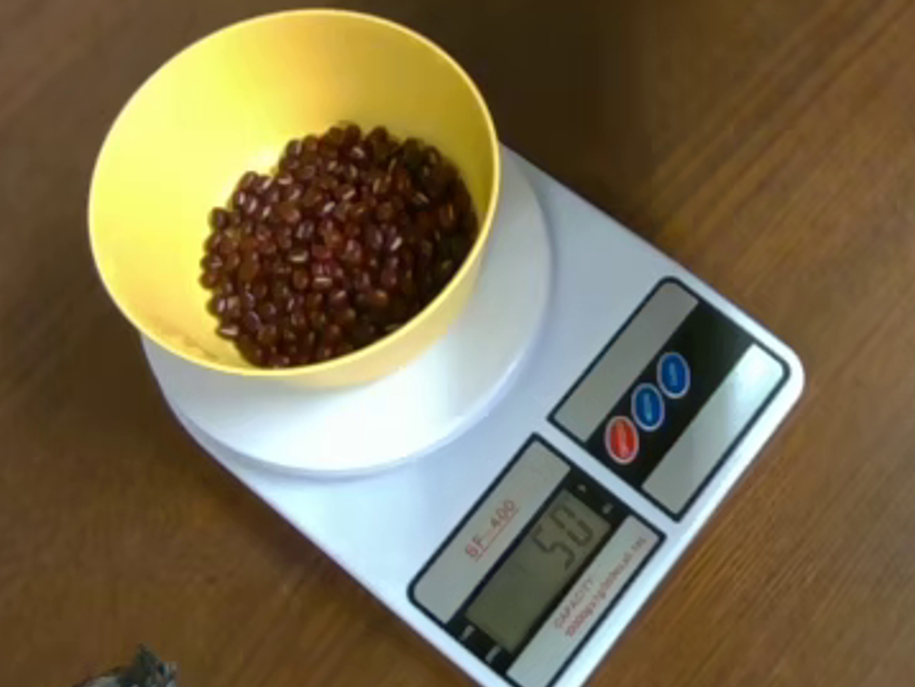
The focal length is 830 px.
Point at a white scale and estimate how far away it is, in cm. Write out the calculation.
Position in the image: (504, 478)
Edges: (331, 555), (604, 214)
Apparent size = sqrt((604 - 331)**2 + (555 - 214)**2) = 437 px
True size ~ 15.1 cm
Depth = focal length * true size / apparent size = 830 * 15.1 / 437 = 28.7 cm
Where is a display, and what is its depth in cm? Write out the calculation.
Position in the image: (555, 545)
Edges: (486, 635), (587, 506)
Apparent size = sqrt((587 - 486)**2 + (635 - 506)**2) = 164 px
True size ~ 5.2 cm
Depth = focal length * true size / apparent size = 830 * 5.2 / 164 = 26.3 cm
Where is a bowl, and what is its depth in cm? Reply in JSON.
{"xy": [300, 70], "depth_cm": 26.6}
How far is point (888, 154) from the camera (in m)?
0.326
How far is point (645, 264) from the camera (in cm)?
29.3
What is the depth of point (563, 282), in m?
0.291
